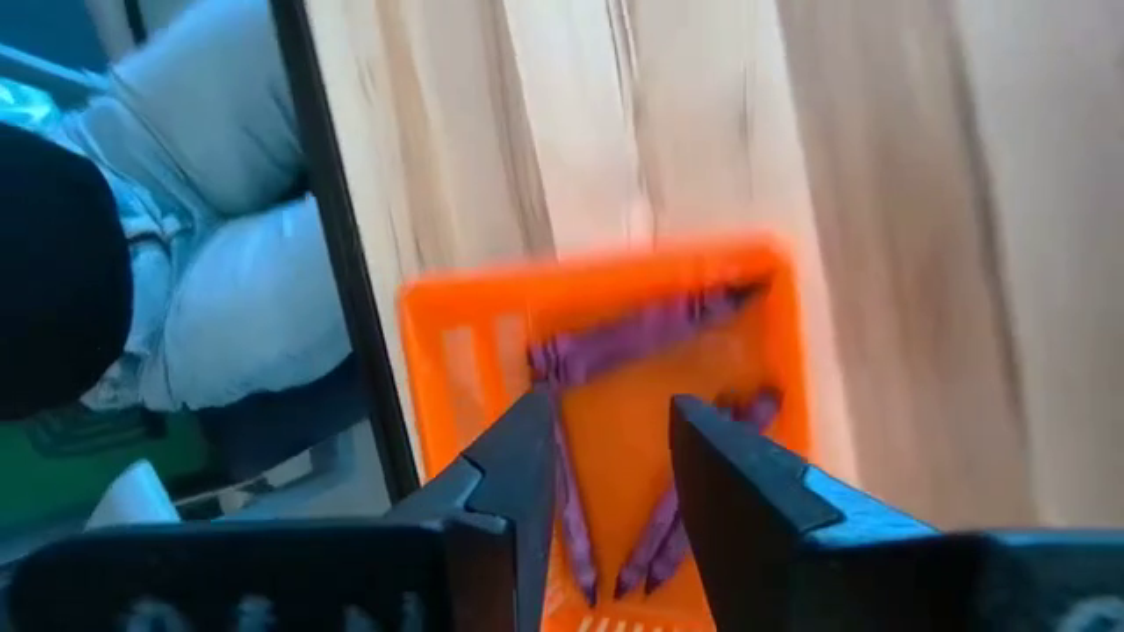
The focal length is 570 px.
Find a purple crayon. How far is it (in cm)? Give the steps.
Location: (583, 353)
Edges: (533, 371), (742, 305)
Size in pixels = √((742 − 533)² + (371 − 305)²) = 219 px
Physical size ≈ 7.5 cm
Depth = focal length × physical size ÷ size in pixels = 570 × 7.5 ÷ 219 = 19.5 cm
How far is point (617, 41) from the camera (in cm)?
18.8
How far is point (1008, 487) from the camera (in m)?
0.16
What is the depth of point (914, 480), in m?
0.17
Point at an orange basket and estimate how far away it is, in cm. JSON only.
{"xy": [478, 315], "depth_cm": 18.0}
